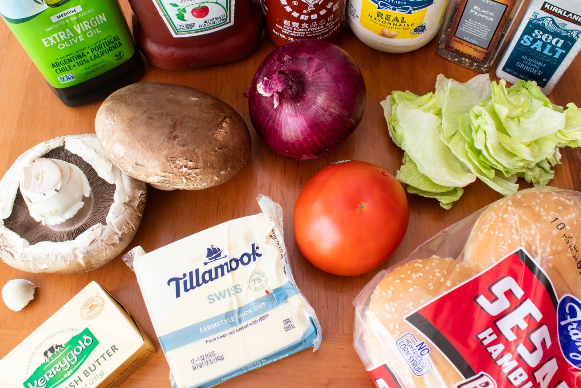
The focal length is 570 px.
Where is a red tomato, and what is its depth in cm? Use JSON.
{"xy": [351, 218], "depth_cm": 37.8}
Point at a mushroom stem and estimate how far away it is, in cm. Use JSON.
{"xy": [53, 190], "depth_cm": 39.1}
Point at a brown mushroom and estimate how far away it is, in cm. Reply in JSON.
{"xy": [173, 135], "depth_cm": 39.9}
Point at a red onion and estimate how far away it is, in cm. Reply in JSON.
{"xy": [307, 98], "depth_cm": 40.1}
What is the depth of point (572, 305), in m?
0.347
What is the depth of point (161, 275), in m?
0.394
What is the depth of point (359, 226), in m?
0.378
